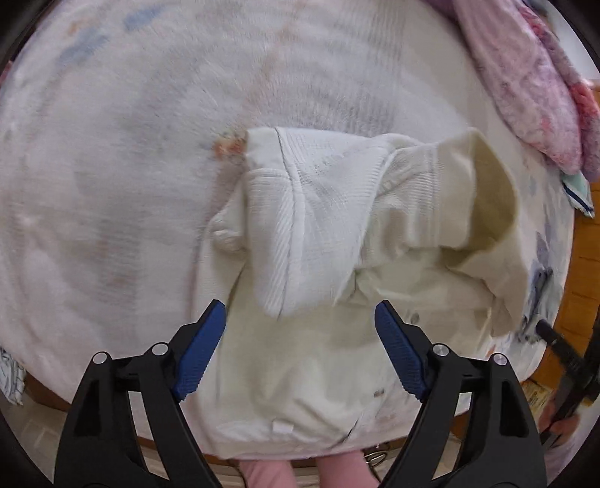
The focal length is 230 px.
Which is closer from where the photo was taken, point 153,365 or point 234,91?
point 153,365

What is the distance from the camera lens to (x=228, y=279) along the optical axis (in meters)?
0.20

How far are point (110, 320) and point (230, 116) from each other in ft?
0.81

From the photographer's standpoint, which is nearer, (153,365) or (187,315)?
(153,365)

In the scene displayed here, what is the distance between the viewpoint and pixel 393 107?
8.20 inches

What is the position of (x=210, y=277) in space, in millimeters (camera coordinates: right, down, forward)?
(-80, 26, 194)

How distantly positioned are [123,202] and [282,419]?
0.29 meters

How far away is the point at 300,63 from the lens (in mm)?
185

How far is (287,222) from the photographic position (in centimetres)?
14.3

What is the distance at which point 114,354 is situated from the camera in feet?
0.61

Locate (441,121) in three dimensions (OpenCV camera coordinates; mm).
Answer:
(177, -160, 223)

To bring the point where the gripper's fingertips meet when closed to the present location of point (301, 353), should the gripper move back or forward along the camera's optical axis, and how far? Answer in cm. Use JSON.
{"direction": "forward", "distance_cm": 8.6}

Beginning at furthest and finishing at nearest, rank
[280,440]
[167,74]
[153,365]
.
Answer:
[280,440] > [167,74] > [153,365]

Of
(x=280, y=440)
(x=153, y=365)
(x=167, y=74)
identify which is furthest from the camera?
(x=280, y=440)

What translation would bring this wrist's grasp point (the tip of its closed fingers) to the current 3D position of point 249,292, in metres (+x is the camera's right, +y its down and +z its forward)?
(-0.046, 0.005, 0.072)

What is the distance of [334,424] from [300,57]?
0.41 metres

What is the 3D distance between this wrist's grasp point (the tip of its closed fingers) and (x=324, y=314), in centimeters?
9.6

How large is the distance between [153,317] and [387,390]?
0.29m

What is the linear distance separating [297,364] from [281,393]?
41mm

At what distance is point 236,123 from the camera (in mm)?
188

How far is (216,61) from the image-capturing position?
171 millimetres

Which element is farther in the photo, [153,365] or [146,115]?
[146,115]

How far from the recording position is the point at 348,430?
0.23 m

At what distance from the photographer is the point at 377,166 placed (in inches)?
6.25

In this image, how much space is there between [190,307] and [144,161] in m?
0.15

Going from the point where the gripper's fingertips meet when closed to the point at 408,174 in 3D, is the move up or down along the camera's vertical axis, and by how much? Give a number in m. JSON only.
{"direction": "up", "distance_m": 0.092}

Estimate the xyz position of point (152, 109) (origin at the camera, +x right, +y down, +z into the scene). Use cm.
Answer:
(-14.8, -13.8, 16.6)
